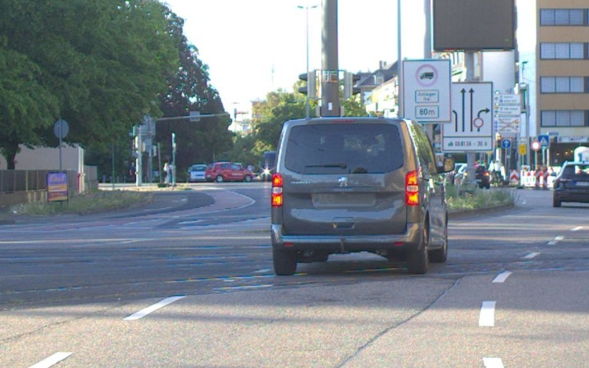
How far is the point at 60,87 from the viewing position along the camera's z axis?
234ft

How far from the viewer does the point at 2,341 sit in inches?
648

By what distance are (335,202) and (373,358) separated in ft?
33.0

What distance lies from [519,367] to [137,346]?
2988mm

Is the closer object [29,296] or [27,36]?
[29,296]

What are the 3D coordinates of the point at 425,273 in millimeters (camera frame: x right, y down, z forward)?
(1500, 1014, 25081)

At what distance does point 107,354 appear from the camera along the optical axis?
1556 cm

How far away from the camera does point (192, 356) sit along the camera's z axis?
51.1ft

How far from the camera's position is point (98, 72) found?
76.1 metres

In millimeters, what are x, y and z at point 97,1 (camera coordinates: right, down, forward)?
(-6530, -5987, 72958)

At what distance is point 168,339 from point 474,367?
9.71 feet

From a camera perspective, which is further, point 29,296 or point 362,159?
point 362,159

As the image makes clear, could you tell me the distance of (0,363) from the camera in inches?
583

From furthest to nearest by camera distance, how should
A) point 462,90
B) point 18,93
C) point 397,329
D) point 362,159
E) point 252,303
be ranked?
point 18,93 > point 462,90 > point 362,159 > point 252,303 > point 397,329

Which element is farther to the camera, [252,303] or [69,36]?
[69,36]

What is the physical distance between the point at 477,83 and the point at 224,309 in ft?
144

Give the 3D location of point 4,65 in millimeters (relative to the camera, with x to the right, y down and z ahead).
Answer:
(-9066, -3675, 68833)

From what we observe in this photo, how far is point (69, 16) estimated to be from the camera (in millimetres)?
74792

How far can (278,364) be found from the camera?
1501cm

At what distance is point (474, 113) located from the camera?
206ft

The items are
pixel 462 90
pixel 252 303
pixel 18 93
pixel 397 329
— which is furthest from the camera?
pixel 18 93

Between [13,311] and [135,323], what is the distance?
1650 mm

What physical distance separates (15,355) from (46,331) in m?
1.75
